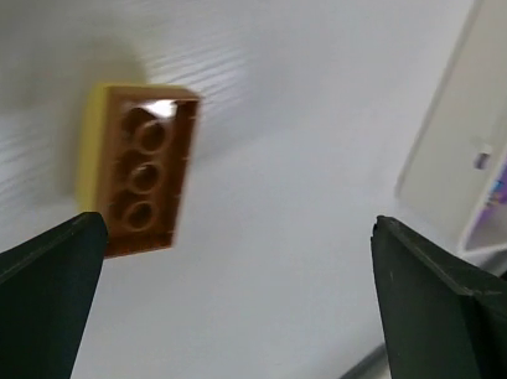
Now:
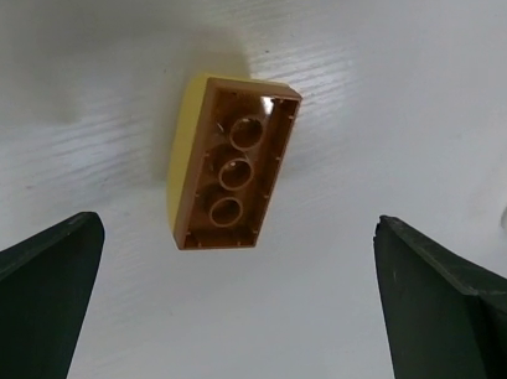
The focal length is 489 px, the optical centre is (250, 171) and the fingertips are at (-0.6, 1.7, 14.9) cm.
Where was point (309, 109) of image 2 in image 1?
[208, 108]
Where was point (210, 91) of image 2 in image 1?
[111, 99]
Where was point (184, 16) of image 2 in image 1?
[75, 26]
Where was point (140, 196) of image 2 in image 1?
[48, 213]
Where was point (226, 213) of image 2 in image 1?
[140, 217]
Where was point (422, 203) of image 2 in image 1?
[326, 184]
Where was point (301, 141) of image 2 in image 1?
[205, 139]
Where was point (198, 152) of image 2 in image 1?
[106, 160]
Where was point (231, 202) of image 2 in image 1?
[144, 206]
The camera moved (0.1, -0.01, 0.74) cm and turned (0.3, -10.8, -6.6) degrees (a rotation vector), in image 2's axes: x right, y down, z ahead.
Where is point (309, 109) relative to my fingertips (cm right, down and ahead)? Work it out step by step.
Same point in image 1: (208, 108)
Lens distortion: small
With the camera's turn undone = (208, 108) rotated by (-0.3, 10.8, 6.6) degrees = (308, 111)
Shift in y = 111 - 109 = 2 px, too small to triangulate
Depth ~ 20.9 cm
Right of the camera = (x - centre x) * depth / focal length = (309 - 250) * 20.9 / 489 = 2.5 cm
Down from the camera = (y - centre y) * depth / focal length = (109 - 171) * 20.9 / 489 = -2.6 cm
Offset = (right, down, depth) - fingertips = (2.5, -2.6, 20.9) - (-0.6, 1.7, 14.9) = (3.1, -4.3, 6.0) cm
Is that point where the fingertips would close? no
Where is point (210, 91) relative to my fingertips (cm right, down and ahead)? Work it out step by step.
Same point in image 1: (111, 99)
Lens distortion: small
With the camera's turn undone = (111, 99) rotated by (-0.3, 10.8, 6.6) degrees = (215, 94)
Shift in x = 215 - 210 = 5 px, too small to triangulate
Depth ~ 15.4 cm
Right of the camera = (x - centre x) * depth / focal length = (210 - 250) * 15.4 / 489 = -1.3 cm
Down from the camera = (y - centre y) * depth / focal length = (91 - 171) * 15.4 / 489 = -2.5 cm
Offset = (right, down, depth) - fingertips = (-1.3, -2.5, 15.4) - (-0.6, 1.7, 14.9) = (-0.7, -4.2, 0.5) cm
Is that point where the fingertips would close? no
